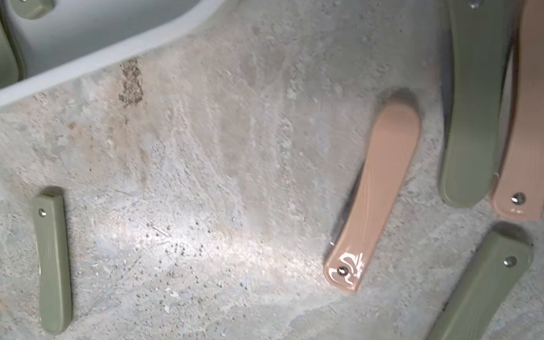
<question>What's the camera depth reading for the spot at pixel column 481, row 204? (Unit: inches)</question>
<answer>8.1 inches</answer>
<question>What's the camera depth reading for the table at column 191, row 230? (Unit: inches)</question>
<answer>8.4 inches</answer>
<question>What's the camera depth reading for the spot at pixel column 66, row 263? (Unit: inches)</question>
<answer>8.6 inches</answer>
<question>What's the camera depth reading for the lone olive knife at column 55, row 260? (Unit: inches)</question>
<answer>8.5 inches</answer>
